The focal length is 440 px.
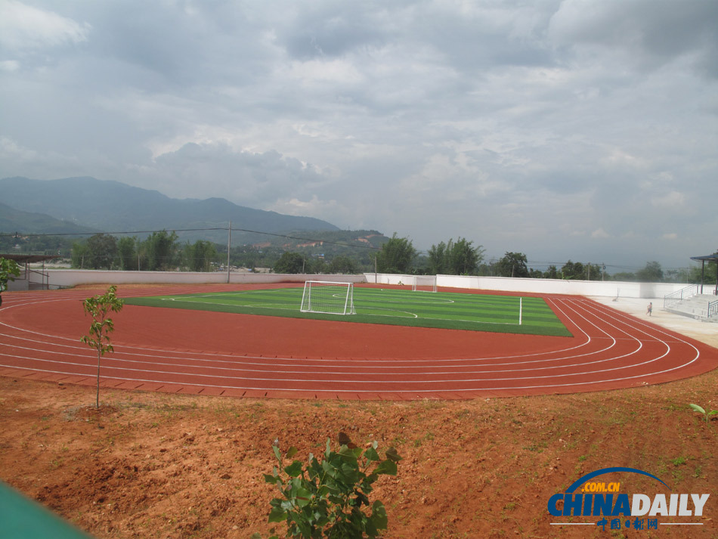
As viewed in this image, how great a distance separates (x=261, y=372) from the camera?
406 inches

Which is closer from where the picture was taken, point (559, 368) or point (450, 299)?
point (559, 368)

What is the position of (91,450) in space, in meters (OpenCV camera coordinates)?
(-3.34, 2.26, 5.50)

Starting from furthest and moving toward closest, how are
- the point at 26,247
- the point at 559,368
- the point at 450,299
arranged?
the point at 26,247 > the point at 450,299 > the point at 559,368

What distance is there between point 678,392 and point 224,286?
124ft

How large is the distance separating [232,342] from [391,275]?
45528 mm

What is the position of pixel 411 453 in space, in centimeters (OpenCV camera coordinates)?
(69, 242, 579)

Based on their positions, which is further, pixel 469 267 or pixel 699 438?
pixel 469 267

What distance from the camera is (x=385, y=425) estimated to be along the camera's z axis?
6.77 m

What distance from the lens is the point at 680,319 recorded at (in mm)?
23953

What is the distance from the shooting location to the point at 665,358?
13352 mm

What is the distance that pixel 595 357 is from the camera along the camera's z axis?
13188 millimetres

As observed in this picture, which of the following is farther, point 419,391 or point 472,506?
point 419,391

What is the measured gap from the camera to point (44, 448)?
5422 mm

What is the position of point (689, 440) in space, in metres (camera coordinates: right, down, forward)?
(4.36, 2.25, 5.79)

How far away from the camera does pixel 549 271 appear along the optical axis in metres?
64.4

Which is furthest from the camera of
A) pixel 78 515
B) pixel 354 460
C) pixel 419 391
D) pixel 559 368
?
pixel 559 368

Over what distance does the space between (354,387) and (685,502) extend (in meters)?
5.91

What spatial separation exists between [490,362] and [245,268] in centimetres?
6033

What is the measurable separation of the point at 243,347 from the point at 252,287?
29127 millimetres

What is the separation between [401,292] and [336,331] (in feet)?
79.6

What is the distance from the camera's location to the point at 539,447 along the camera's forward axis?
5828 millimetres

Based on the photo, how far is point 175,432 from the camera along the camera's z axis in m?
6.21
